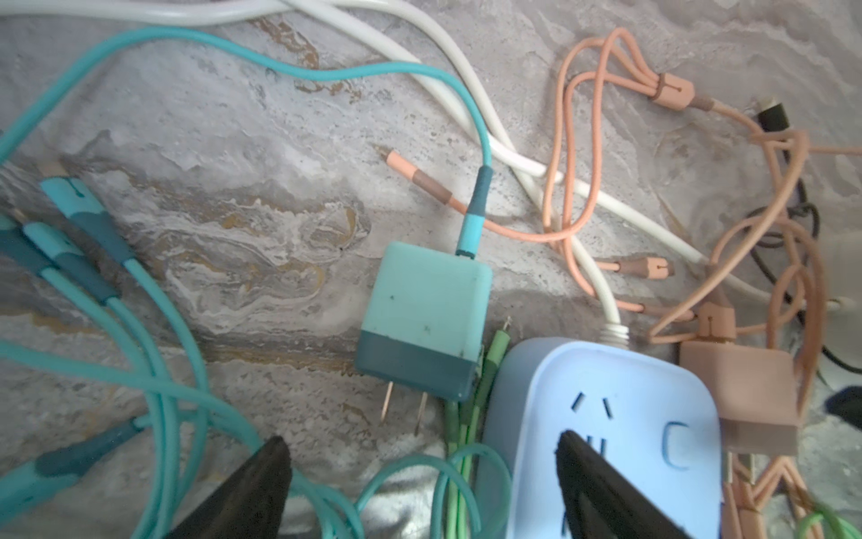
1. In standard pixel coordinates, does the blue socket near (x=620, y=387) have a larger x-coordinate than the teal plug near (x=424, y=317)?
Yes.
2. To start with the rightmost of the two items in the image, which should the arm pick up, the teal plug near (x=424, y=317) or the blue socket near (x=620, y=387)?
The blue socket.
